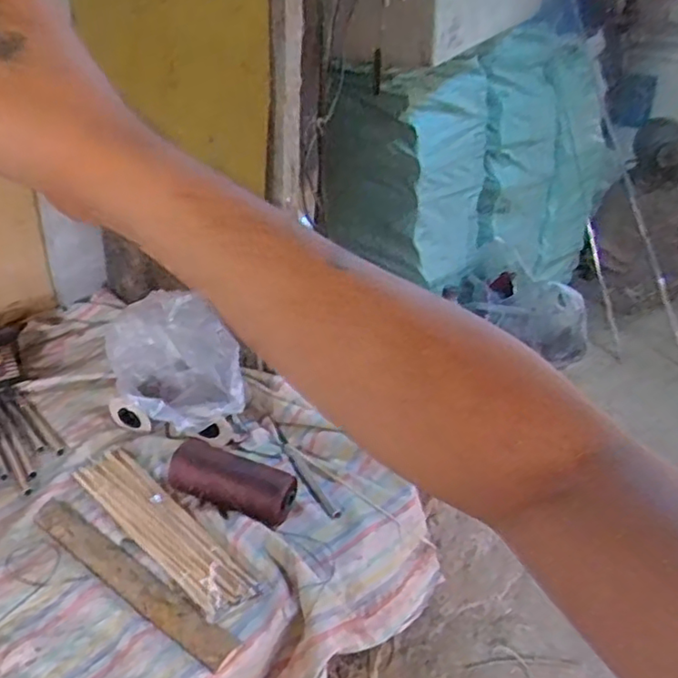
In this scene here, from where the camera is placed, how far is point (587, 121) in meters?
1.390

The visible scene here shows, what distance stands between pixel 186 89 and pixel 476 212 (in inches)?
28.78

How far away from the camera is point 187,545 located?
0.710 m

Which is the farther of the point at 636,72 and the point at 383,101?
the point at 636,72

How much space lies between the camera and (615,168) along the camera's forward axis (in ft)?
4.659

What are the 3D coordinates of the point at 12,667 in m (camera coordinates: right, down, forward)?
(-0.306, 0.308, 0.585)

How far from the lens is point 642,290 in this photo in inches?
66.03

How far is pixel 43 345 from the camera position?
3.464 ft

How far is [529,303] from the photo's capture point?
1.226 meters

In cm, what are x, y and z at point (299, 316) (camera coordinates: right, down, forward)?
(-1.6, -1.0, 26.3)

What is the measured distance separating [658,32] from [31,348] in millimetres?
1932

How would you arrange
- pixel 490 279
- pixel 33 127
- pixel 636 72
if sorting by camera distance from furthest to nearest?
pixel 636 72 > pixel 490 279 > pixel 33 127

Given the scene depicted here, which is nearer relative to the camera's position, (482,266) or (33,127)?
(33,127)

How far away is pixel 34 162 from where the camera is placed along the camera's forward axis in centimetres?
22.9

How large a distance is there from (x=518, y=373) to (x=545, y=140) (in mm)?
1185

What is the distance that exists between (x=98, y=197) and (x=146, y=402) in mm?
627

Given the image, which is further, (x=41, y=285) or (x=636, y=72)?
(x=636, y=72)

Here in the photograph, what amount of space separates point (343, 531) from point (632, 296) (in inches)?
52.28

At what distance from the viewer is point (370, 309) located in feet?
0.864

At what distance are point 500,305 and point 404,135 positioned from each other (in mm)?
393

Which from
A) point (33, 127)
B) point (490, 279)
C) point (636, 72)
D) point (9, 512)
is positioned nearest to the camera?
point (33, 127)

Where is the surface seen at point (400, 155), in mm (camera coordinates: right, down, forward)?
(116, -346, 1172)

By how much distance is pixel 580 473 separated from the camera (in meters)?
0.270
